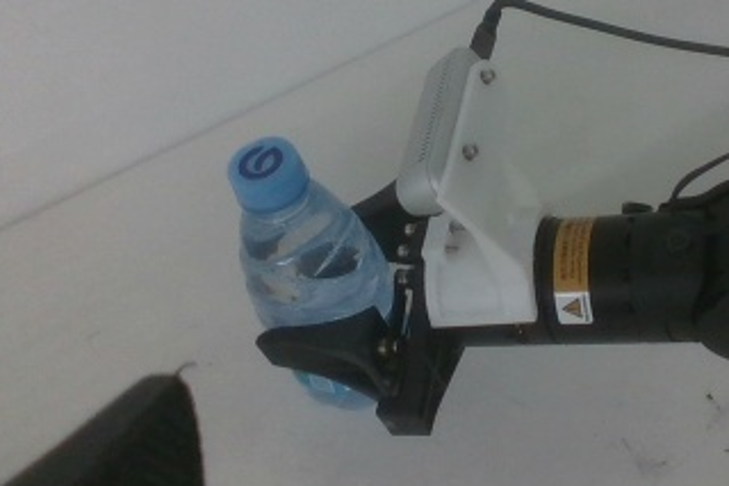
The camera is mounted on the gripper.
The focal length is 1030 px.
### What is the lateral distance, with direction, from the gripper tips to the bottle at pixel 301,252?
8.2 cm to the left

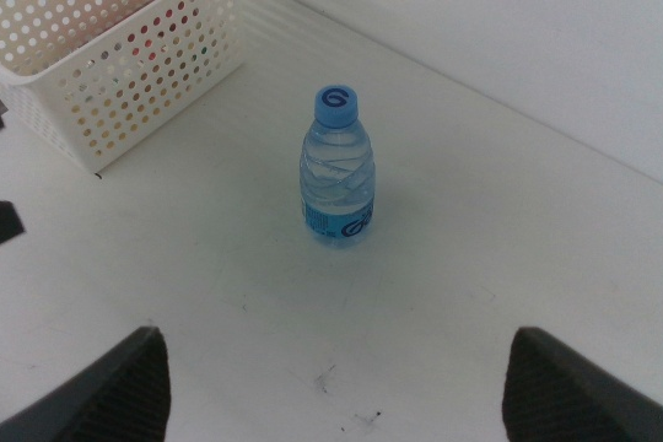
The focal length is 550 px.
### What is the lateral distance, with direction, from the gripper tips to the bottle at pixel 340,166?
1.9 cm to the right

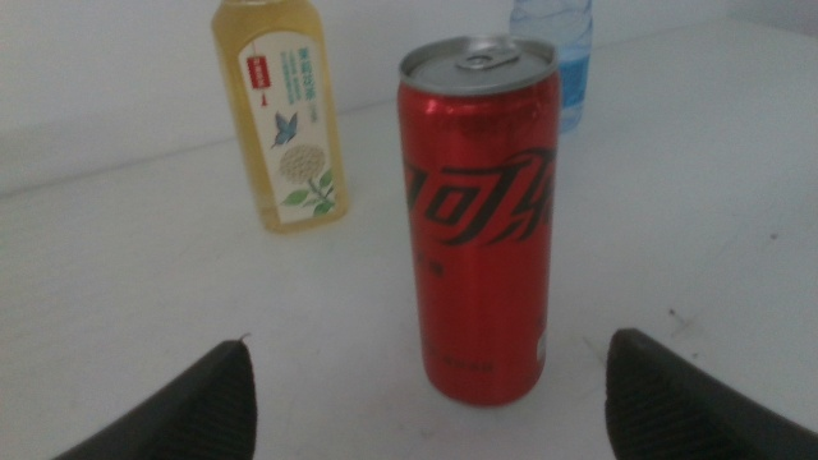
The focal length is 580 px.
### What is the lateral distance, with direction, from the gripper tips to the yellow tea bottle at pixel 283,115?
7.8 cm to the left

